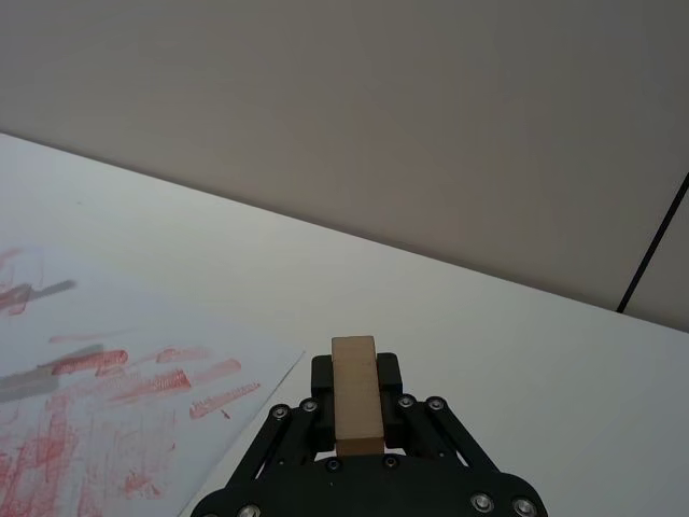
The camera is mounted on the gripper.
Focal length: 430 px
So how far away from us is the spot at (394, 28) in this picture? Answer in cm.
Depth: 30.5 centimeters.
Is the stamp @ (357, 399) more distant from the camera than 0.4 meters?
No
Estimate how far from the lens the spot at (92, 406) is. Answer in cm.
The camera is 24.1 centimeters from the spot at (92, 406).
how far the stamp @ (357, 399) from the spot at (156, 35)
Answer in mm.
Roughly 412 millimeters in a straight line.
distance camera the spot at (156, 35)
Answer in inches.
15.9 inches or so.
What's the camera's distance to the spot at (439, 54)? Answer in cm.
Roughly 30.0 centimeters from the viewpoint.
